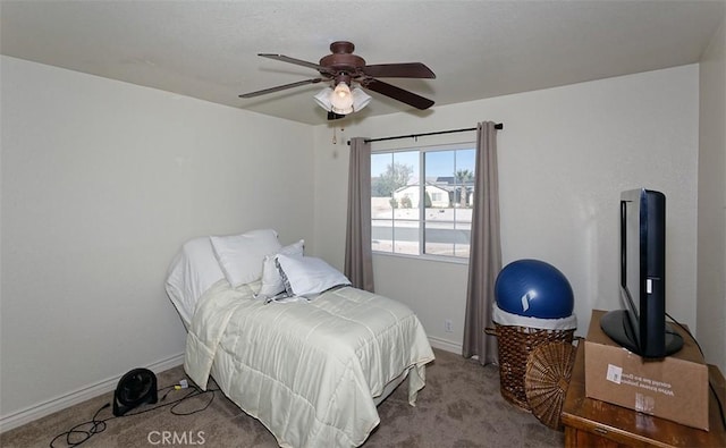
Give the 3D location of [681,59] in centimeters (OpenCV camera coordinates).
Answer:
(203, -105, 221)

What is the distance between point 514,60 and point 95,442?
138 inches

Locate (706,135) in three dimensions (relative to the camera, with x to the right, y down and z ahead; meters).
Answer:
(2.10, -0.54, 2.12)

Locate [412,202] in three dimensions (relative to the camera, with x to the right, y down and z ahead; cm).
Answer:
(52, -23, 364)

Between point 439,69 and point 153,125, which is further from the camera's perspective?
point 153,125

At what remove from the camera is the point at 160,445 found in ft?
6.80

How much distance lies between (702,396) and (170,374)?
11.0ft

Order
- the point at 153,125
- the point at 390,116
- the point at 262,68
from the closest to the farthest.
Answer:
1. the point at 262,68
2. the point at 153,125
3. the point at 390,116

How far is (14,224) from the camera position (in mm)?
2207

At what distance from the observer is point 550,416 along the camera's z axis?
2.07m

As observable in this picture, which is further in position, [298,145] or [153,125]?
[298,145]

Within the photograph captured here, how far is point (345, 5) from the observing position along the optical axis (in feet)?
5.13

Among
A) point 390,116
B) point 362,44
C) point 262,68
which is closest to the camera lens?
point 362,44

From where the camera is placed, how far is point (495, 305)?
8.62ft

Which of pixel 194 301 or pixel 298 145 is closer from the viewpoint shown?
pixel 194 301

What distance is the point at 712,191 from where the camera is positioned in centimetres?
195

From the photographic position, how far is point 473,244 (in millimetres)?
3082

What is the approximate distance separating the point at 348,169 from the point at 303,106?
0.92 m

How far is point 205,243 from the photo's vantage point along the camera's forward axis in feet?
9.62

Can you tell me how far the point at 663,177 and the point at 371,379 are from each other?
2.41 metres

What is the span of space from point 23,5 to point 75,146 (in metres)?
1.07

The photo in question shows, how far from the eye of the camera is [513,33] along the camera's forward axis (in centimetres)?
186

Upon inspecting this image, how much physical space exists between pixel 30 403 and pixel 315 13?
3026mm
